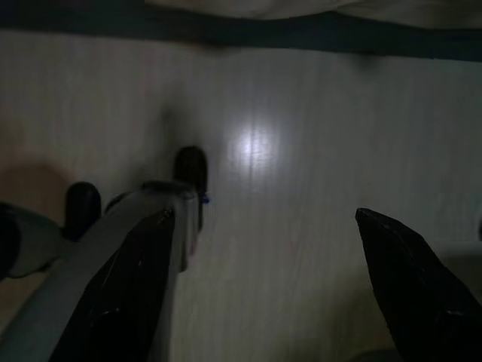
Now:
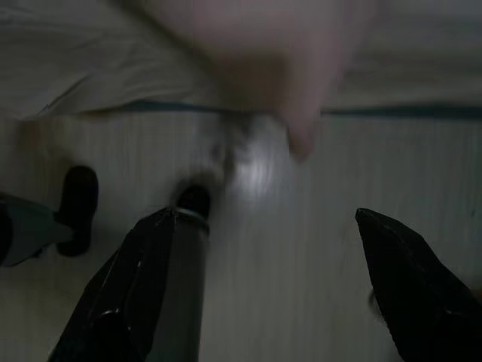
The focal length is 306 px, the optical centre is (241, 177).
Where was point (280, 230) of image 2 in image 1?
[382, 176]
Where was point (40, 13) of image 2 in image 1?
out of view
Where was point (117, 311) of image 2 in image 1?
on the gripper
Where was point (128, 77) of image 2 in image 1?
out of view
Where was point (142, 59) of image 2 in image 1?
out of view
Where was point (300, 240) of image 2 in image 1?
[400, 187]
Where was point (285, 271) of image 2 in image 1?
hidden
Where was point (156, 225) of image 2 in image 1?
on the gripper
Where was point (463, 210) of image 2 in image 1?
out of view
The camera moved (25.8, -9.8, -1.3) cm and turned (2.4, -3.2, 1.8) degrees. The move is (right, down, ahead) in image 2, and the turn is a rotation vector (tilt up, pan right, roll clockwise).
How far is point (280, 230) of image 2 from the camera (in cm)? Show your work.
Match in image 1: (382, 176)
Lens distortion: small
With the camera's turn undone = (382, 176) rotated by (-2.4, 3.2, -1.8) degrees = (403, 184)
Disparity in x = 403 - 280 = 123 px
Pixels from centre = 403 - 241 = 162 px
Depth = (focal length · move right - pixels from centre · move ahead) / disparity = (306 · 25.8 - 162 · (-1.3)) / 123 = (7894.8 - (-210.6)) / 123 = 8105.4 / 123 = 65.9 cm
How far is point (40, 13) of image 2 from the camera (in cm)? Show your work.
Match in image 1: out of view, so can't triangulate
Estimated depth ≈ 21.5 cm
